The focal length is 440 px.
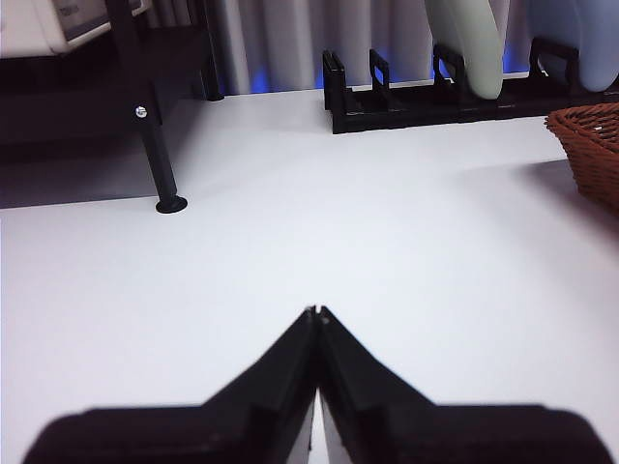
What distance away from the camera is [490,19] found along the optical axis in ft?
1.61

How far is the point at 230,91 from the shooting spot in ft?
2.47

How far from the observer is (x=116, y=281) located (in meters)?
0.33

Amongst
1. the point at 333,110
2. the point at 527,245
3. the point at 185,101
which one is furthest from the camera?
the point at 185,101

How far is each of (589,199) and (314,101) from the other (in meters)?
0.42

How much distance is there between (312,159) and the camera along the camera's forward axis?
1.639ft

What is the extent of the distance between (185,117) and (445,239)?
459mm

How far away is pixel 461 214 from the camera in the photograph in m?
0.38

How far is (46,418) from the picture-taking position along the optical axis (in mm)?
234

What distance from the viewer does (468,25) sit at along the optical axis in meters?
0.50

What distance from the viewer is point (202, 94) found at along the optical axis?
0.74 metres

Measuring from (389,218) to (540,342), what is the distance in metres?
0.16

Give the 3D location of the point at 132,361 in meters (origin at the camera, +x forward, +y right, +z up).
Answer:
(0.263, -0.110, -0.077)

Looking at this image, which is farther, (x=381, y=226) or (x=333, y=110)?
(x=333, y=110)

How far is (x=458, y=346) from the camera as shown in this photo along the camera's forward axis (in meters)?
0.26

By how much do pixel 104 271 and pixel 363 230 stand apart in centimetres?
20.7

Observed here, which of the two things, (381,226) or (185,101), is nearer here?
(381,226)

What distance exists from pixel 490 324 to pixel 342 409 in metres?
0.22

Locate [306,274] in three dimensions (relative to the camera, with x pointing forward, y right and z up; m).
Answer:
(0.325, -0.008, -0.031)

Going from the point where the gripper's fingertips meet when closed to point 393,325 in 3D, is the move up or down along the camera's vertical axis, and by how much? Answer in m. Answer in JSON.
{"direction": "down", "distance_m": 0.031}

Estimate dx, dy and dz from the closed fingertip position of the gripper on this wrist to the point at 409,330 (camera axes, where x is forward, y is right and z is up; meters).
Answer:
(0.139, 0.057, -0.034)

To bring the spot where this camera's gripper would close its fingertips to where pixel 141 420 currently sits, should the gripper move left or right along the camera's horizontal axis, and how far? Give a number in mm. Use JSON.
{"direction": "left", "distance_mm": 22}

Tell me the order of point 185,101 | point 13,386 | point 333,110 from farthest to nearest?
point 185,101, point 333,110, point 13,386

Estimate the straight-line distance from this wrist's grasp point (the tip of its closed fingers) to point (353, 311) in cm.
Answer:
15.9

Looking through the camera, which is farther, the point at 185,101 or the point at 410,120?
the point at 185,101

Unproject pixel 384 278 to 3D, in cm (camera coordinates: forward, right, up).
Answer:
(31.4, 4.8, -3.3)

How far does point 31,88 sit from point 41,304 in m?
0.17
